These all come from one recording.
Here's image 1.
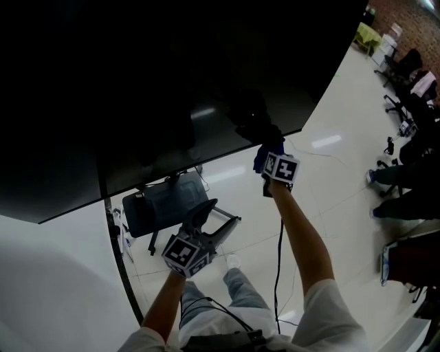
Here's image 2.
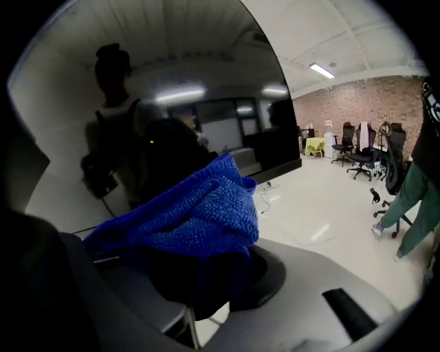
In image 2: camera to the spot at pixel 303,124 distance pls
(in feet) It's roughly 11.0 feet from the lens.
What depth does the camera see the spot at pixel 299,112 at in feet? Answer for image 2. It's 10.8 feet away.
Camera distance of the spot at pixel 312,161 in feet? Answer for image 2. Approximately 8.4 feet.
